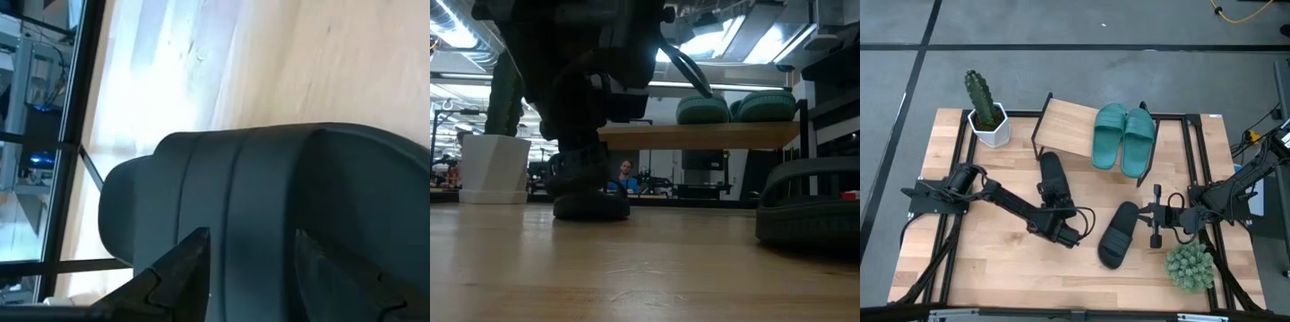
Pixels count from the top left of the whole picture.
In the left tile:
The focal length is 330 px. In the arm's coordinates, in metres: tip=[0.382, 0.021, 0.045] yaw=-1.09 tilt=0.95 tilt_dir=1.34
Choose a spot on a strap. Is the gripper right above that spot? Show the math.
Strap: at (254, 204)
Where the gripper would land: (245, 244)
Offset right in the picture ~ 0.005 m
Offset up in the picture ~ 0.013 m
Picture right, in the arm's axes = (cos(yaw), sin(yaw)) = (cos(-1.09), sin(-1.09)) = (0.462, -0.887)
Picture up, in the arm's axes = (-sin(yaw), cos(yaw)) = (0.887, 0.462)
Move = offset right * picture right + offset up * picture up = 0.005 * (0.462, -0.887) + 0.013 * (0.887, 0.462) = (0.014, 0.002) m
Goal = tip + move = (0.382, 0.021) + (0.014, 0.002) = (0.396, 0.023) m
Distance to move = sqrt(0.014**2 + 0.002**2) = 0.014 m
Lined up (within 0.02 m)? 0.014 < 0.02, so yes
